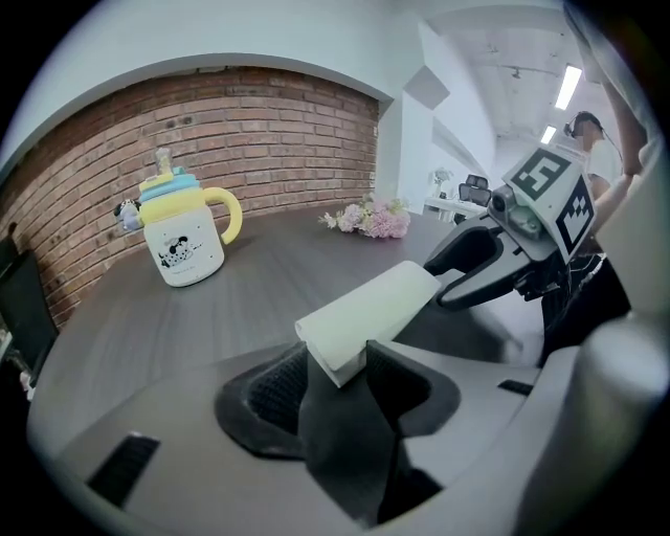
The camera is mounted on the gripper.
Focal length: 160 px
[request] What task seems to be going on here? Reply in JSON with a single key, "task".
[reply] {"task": "handling a folded pale cloth or sheet of paper with two grippers, perhaps folding it or passing it from one to the other"}
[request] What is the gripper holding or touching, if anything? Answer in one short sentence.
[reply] The gripper is holding one end of a folded, pale, off-white piece of cloth or paper.
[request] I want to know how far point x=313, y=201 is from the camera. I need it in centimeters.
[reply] 83.2 centimeters from the camera.
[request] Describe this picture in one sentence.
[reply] A wide-angle view over a dark table shows two grippers at a folded pale sheet, with a yellow-handled cup and pink flowers on the table, a brick wall behind and a person in the background on the right.
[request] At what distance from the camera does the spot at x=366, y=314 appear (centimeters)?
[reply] I'd estimate 11.9 centimeters.
